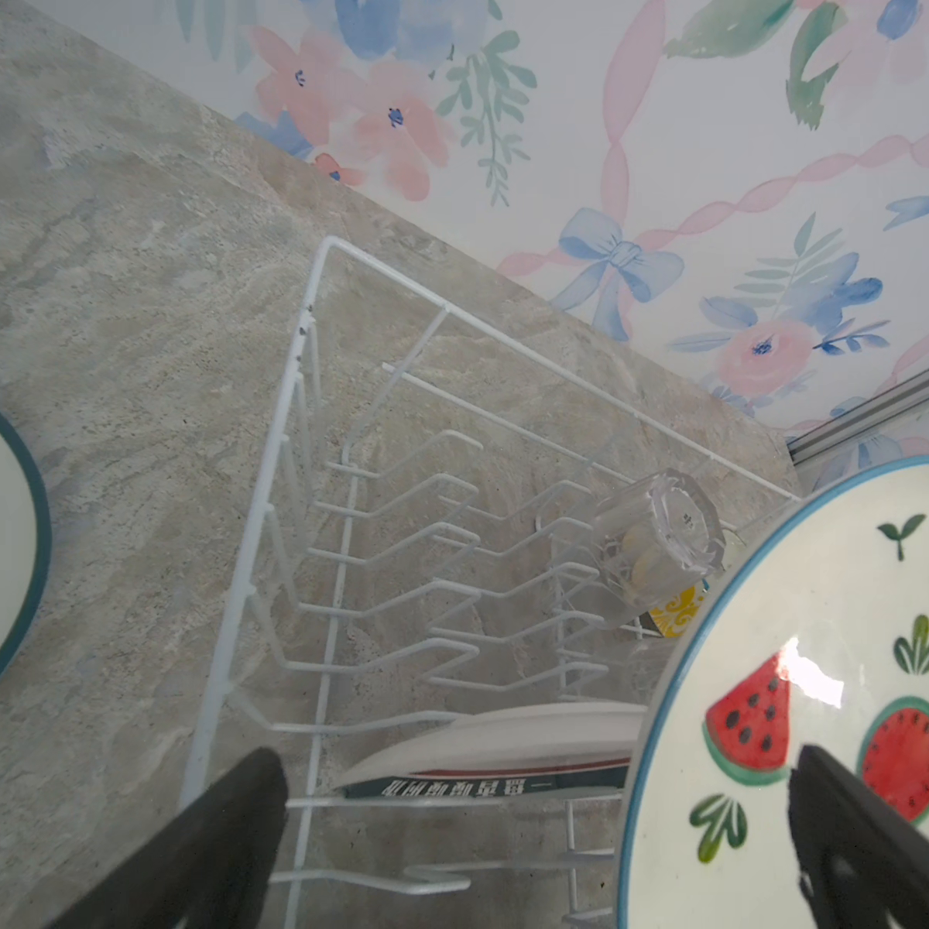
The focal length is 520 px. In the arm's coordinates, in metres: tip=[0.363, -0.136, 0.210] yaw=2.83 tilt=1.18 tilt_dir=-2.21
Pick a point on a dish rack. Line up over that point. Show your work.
Dish rack: pixel (419, 601)
Spot straight below the gripper: (254, 826)
Gap right in the picture ≈ 0.062 m
Gap up in the picture ≈ 0.108 m
Picture right, in the arm's axes = (cos(yaw), sin(yaw)) = (cos(2.83), sin(2.83)) = (-0.952, 0.307)
Picture up, in the arm's axes = (-sin(yaw), cos(yaw)) = (-0.307, -0.952)
Move = gap right * picture right + gap up * picture up = 0.062 * (-0.952, 0.307) + 0.108 * (-0.307, -0.952) = (-0.092, -0.084) m
Goal = tip + move = (0.363, -0.136) + (-0.092, -0.084) = (0.271, -0.220) m
Length of the move = sqrt((-0.092)^2 + (-0.084)^2) = 0.125 m
Lined up before moving (within 0.02 m)? 0.125 >= 0.02, so no
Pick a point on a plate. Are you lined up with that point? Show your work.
Plate: pixel (919, 633)
Spot straight below the gripper: (254, 826)
Gap right in the picture ≈ 0.131 m
Gap up in the picture ≈ 0.042 m
Picture right, in the arm's axes = (cos(yaw), sin(yaw)) = (cos(2.83), sin(2.83)) = (-0.952, 0.307)
Picture up, in the arm's axes = (-sin(yaw), cos(yaw)) = (-0.307, -0.952)
Move = gap right * picture right + gap up * picture up = 0.131 * (-0.952, 0.307) + 0.042 * (-0.307, -0.952) = (-0.138, 0.000) m
Goal = tip + move = (0.363, -0.136) + (-0.138, 0.000) = (0.225, -0.136) m
Length of the move = sqrt((-0.138)^2 + 0.000^2) = 0.138 m
Lined up (within 0.02 m)? 0.138 >= 0.02, so no
